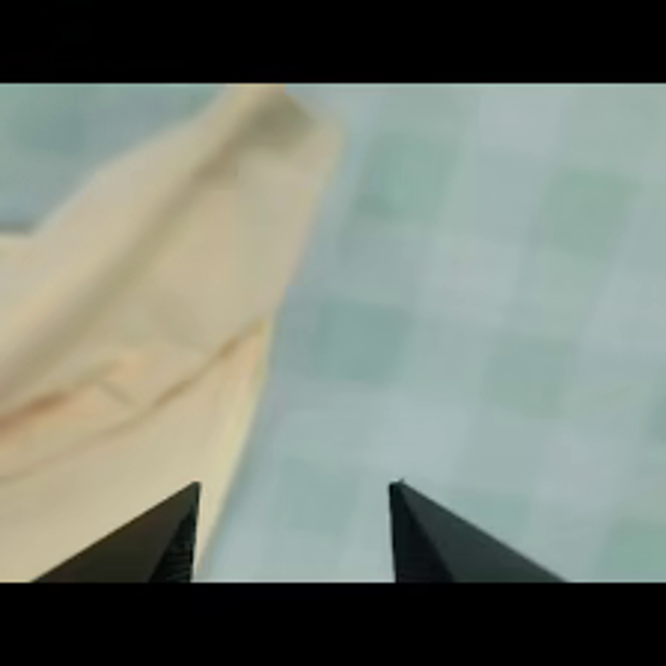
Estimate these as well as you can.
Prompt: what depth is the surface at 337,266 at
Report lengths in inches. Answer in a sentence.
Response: I'd estimate 12.4 inches.

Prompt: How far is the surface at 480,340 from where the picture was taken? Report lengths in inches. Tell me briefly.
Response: Approximately 12.7 inches.

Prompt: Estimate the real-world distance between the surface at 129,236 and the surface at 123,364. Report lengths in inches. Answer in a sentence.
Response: It comes to 2.4 inches.

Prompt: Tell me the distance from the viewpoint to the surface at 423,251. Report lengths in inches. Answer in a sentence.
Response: It's roughly 12.5 inches from the lens.

